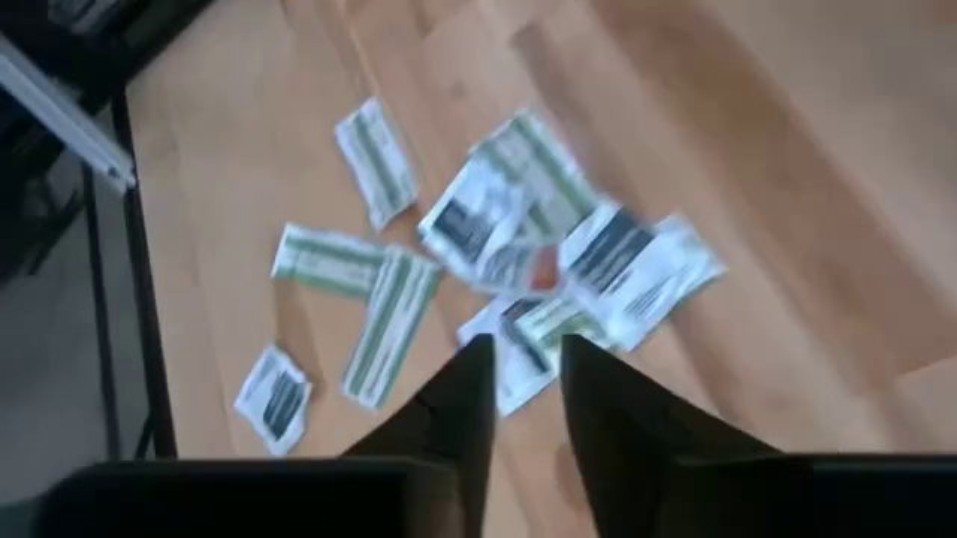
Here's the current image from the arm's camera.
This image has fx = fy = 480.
Query: In image coordinates where y increases downward, which object has the bigger y value: the white packet at column 271, row 402 or the strip at column 407, row 281?
Result: the white packet
Query: To centre the white packet at column 271, row 402 in a zoomed-in view, which direction should the view window pan, left or right?
Result: left
